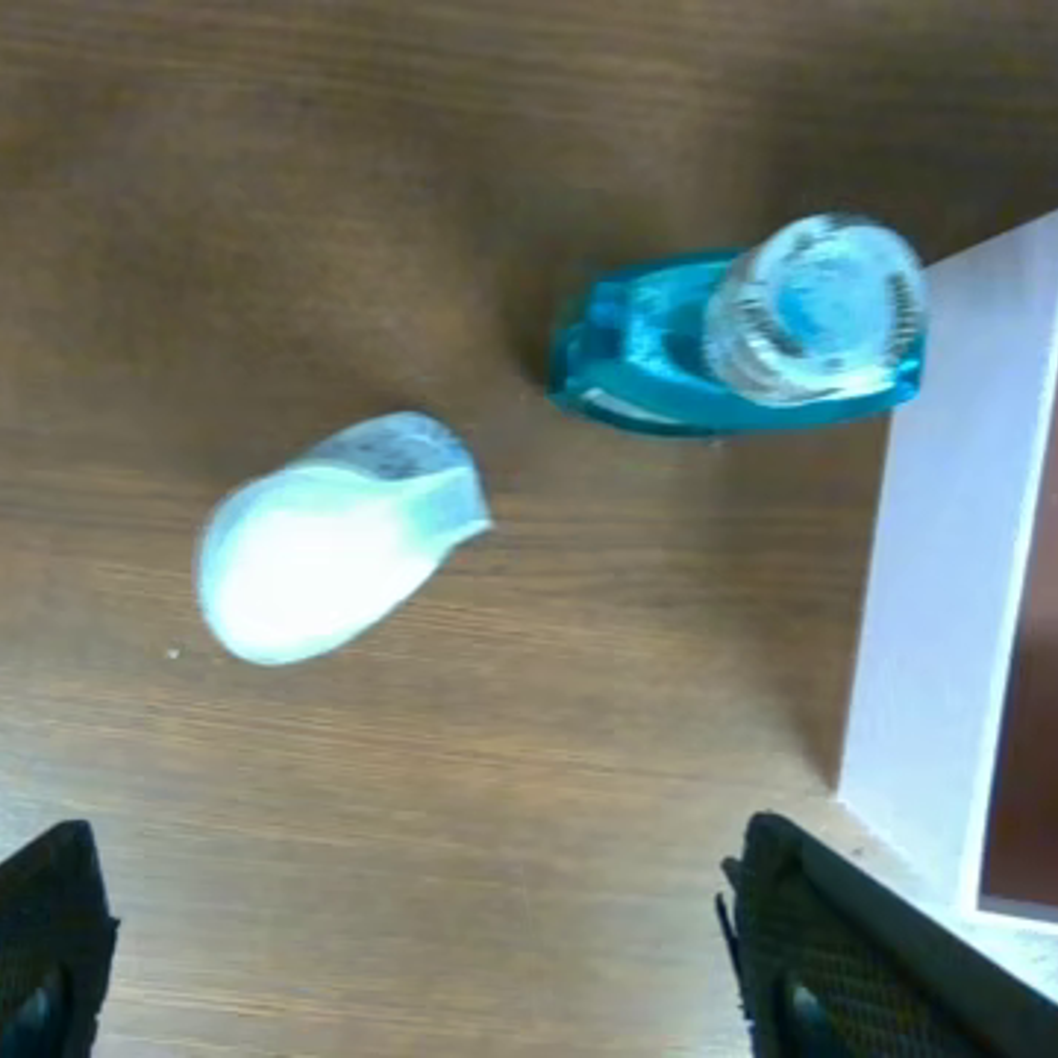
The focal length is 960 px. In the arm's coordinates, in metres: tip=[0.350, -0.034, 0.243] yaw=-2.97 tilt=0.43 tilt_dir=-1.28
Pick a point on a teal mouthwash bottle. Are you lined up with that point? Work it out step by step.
Teal mouthwash bottle: at (724, 339)
Spot straight below the gripper: (463, 602)
Offset right in the picture ≈ 0.051 m
Offset up in the picture ≈ 0.068 m
Picture right, in the arm's axes = (cos(yaw), sin(yaw)) = (cos(-2.97), sin(-2.97)) = (-0.985, -0.171)
Picture up, in the arm's axes = (-sin(yaw), cos(yaw)) = (0.171, -0.985)
Move = offset right × picture right + offset up × picture up = 0.051 × (-0.985, -0.171) + 0.068 × (0.171, -0.985) = (-0.039, -0.076) m
New position = tip + move = (0.350, -0.034) + (-0.039, -0.076) = (0.311, -0.110) m
Distance to move = √((-0.039)² + (-0.076)²) = 0.085 m
Lined up (within 0.02 m)? 0.085 ≥ 0.02, so no
